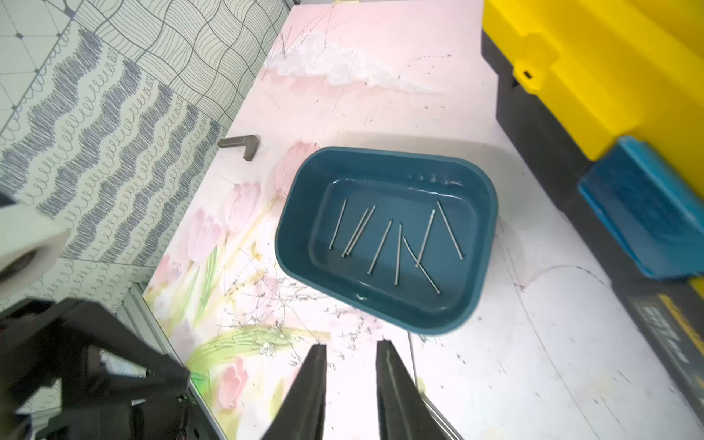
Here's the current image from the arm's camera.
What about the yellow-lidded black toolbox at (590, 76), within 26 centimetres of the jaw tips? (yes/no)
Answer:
Yes.
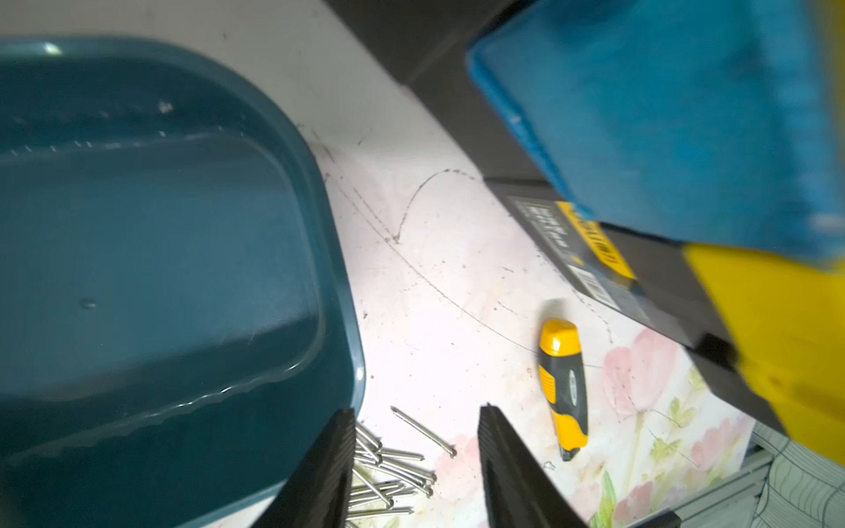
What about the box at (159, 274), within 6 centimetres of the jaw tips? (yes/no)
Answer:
No.
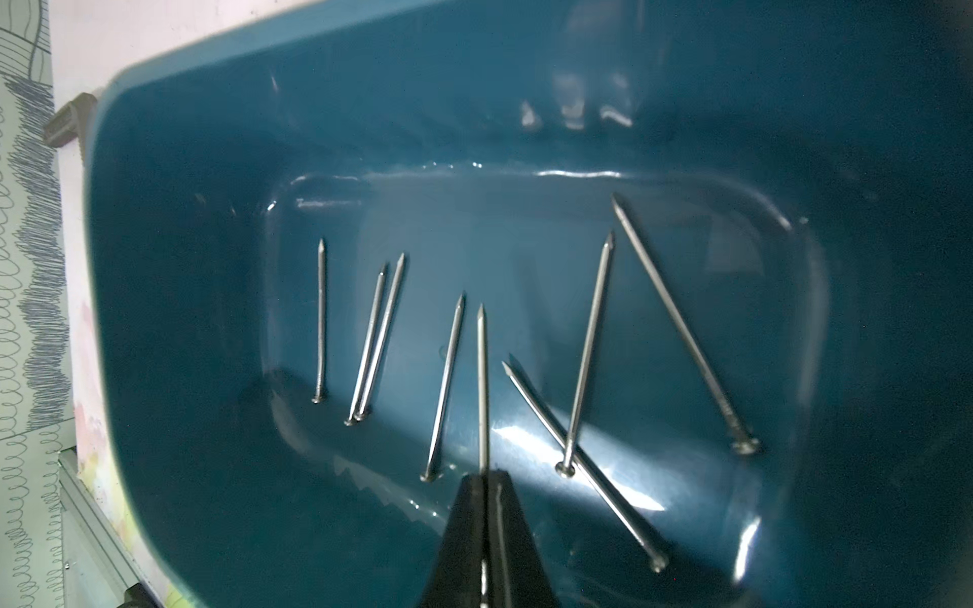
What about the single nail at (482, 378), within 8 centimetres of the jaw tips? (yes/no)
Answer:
Yes.
